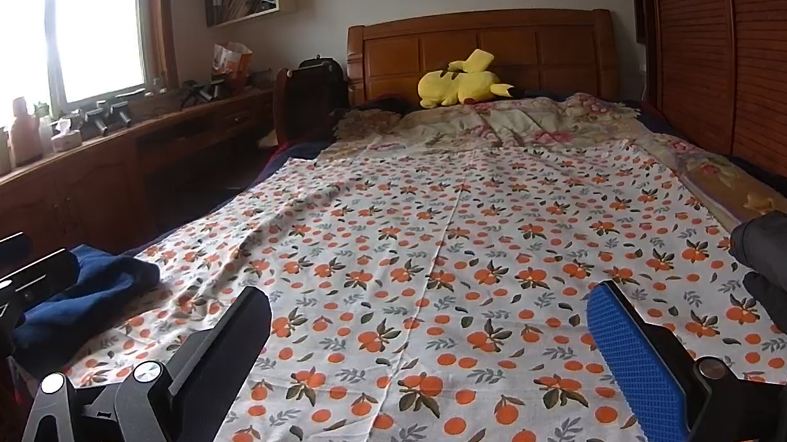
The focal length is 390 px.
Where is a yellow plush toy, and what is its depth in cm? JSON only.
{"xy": [467, 81], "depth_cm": 189.8}
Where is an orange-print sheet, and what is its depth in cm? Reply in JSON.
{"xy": [431, 409], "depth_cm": 32.6}
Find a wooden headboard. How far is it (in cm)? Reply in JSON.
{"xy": [545, 49], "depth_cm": 196.3}
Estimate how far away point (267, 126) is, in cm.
206.7
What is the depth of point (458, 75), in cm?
194.7
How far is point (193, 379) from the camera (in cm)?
6.4
